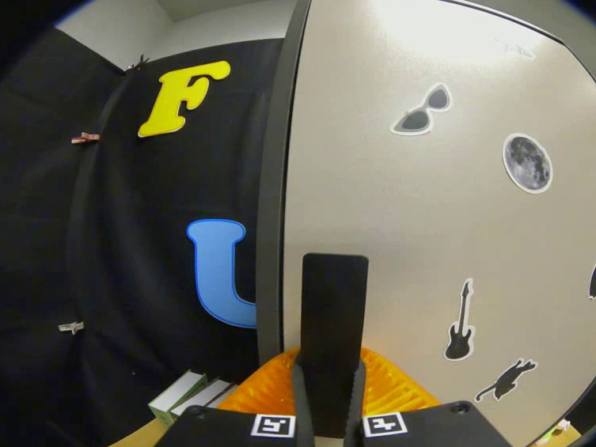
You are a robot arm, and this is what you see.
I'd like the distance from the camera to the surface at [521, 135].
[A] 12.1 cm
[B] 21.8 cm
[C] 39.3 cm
A
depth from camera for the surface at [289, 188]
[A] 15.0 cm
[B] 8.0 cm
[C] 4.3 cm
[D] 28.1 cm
A
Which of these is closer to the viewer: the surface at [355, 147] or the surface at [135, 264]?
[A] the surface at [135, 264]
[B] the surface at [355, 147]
B
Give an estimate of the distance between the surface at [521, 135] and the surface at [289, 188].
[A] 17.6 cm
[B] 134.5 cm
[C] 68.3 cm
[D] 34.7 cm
A
